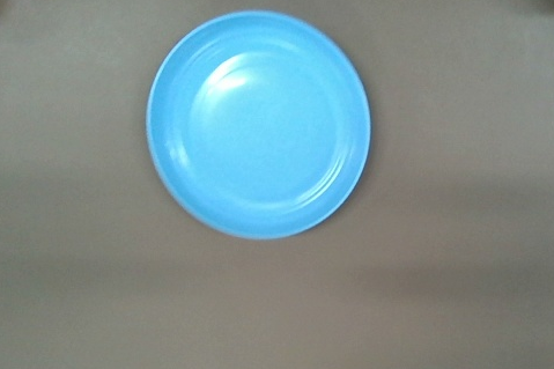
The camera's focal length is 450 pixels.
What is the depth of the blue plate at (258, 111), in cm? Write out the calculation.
True size ~ 19.9 cm
Opposite edges: (258, 12), (258, 237)
Size in the image = 237 - 12 = 225 px
Distance from the camera = focal length * true size / size in the image = 450 * 19.9 / 225 = 39.8 cm
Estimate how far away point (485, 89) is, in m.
0.41
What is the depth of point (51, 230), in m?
0.44
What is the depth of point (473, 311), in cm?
47.7
